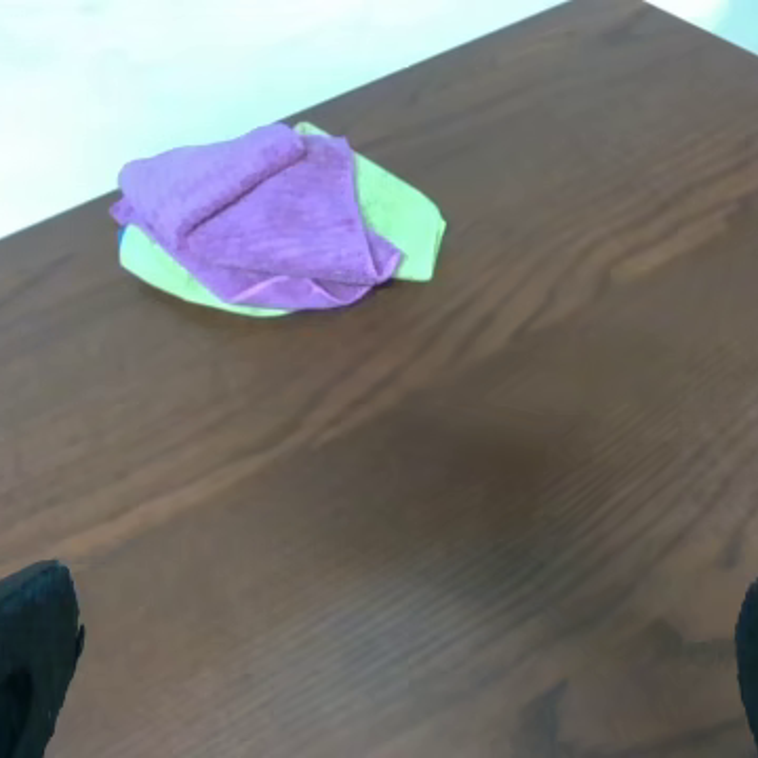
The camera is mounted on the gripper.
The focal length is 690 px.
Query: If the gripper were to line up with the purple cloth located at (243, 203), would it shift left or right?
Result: Left
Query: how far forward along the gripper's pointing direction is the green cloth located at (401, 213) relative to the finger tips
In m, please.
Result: 0.417 metres
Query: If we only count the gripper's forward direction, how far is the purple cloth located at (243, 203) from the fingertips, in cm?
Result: 38.6 centimetres
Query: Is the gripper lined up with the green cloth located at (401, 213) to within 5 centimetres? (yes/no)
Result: Yes
